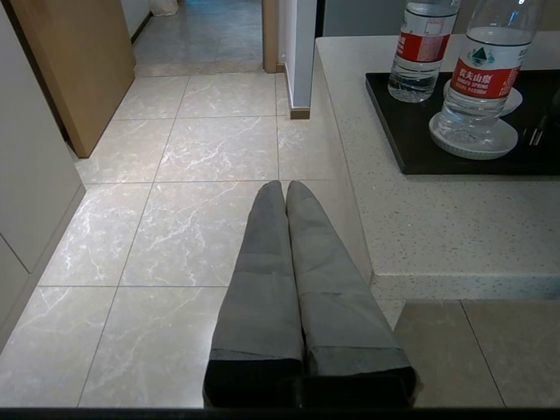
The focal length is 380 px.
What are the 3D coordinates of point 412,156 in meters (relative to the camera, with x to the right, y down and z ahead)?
(0.162, -0.067, 0.486)

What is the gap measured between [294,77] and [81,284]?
5.025 ft

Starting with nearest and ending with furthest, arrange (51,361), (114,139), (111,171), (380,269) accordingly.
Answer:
(380,269), (51,361), (111,171), (114,139)

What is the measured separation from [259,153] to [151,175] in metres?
0.579

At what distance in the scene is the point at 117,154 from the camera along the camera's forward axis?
2.036m

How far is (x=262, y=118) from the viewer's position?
7.661ft

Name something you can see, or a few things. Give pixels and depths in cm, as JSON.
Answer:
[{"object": "tiled floor", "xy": [189, 221], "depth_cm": 165.2}]

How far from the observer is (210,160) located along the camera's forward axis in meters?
2.012

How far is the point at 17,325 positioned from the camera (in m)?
1.213

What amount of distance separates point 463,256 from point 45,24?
191.5 cm

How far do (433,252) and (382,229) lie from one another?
5.1 centimetres

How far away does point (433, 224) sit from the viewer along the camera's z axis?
0.402 m

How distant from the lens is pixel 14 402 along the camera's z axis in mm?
1026

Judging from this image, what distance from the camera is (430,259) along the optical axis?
0.367 m

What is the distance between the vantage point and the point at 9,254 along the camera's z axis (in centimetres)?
119.0

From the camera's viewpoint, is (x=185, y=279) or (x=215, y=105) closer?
(x=185, y=279)

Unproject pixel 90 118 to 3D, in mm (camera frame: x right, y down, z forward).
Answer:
(-1047, -505, 2027)

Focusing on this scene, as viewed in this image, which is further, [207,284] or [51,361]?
[207,284]
